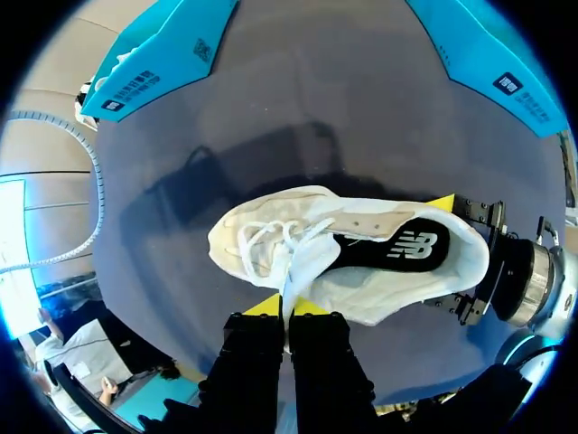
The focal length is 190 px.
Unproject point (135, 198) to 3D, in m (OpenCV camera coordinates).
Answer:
(-0.320, -0.049, 0.309)

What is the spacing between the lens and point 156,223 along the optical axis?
0.296 m

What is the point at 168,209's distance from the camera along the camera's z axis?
0.284m

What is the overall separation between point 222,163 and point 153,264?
0.256 metres

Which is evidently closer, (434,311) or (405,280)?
(405,280)

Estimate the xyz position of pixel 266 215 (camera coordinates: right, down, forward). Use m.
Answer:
(-0.020, -0.006, 0.182)

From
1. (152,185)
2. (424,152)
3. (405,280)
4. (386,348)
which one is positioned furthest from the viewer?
(152,185)

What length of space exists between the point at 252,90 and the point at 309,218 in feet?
0.693

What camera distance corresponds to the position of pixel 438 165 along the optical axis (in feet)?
0.601

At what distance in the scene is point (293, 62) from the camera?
0.690 feet

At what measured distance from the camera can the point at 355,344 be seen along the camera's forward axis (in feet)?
0.766

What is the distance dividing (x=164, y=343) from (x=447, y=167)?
683mm

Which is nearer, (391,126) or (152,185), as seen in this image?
(391,126)

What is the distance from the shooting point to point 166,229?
29.0 centimetres

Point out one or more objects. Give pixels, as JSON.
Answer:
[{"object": "tongue", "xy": [307, 258]}]

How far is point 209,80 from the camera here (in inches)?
9.58

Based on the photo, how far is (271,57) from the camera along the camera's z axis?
0.709 feet

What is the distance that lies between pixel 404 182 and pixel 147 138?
1.493 ft
